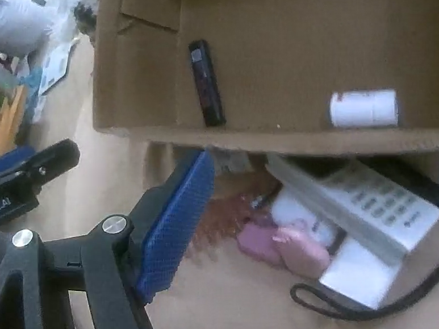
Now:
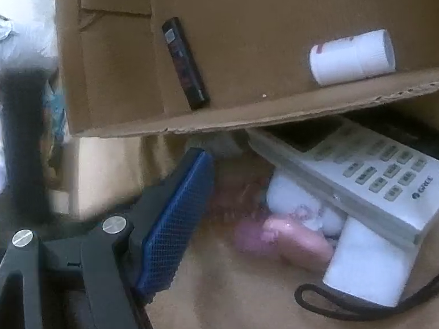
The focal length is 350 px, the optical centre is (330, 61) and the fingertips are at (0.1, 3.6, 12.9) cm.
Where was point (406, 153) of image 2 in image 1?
[400, 191]
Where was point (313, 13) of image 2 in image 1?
[337, 64]
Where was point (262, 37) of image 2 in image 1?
[286, 76]
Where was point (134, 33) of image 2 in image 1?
[162, 45]
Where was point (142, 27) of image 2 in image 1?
[170, 41]
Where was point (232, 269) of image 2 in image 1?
[229, 267]
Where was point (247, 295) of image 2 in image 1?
[241, 290]
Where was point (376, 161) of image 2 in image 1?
[377, 194]
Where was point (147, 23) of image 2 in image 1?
[174, 38]
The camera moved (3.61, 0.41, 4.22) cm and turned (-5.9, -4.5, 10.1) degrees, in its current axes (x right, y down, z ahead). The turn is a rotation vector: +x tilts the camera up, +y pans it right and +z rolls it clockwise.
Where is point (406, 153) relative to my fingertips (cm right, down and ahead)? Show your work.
Match in image 1: (400, 191)
Lens distortion: too large to triangulate
Depth by eye: about 17.7 cm
Right of the camera: about 4.0 cm
Down from the camera: about 4.8 cm
Offset = (right, down, depth) - fingertips = (4.0, 4.8, 17.7) - (0.1, 3.6, 12.9) = (3.9, 1.2, 4.8) cm
Would the fingertips close on that exact spot? no
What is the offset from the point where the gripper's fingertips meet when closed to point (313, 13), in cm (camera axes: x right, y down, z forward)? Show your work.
Match in image 1: (337, 64)
Lens distortion: small
Corrected for the turn = (337, 64) rotated by (5.9, 4.5, -10.1) degrees = (362, 24)
Parallax in x = 362 - 313 = 49 px
Pixels from centre = 362 - 330 = 32 px
Depth = (focal length * move right - pixels from centre * move ahead) / parallax = (350 * 3.61 - 32 * 4.22) / 49 = (1263.5 - 135.04) / 49 = 1128.46 / 49 = 23.0 cm
Right of the camera = (x - centre x) * depth / focal length = (313 - 330) * 23.0 / 350 = -1.1 cm
Down from the camera = (y - centre y) * depth / focal length = (13 - 61) * 23.0 / 350 = -3.2 cm
Offset = (right, down, depth) - fingertips = (-1.1, -3.2, 23.0) - (0.1, 3.6, 12.9) = (-1.2, -6.8, 10.1) cm
Would the fingertips close on that exact spot? no
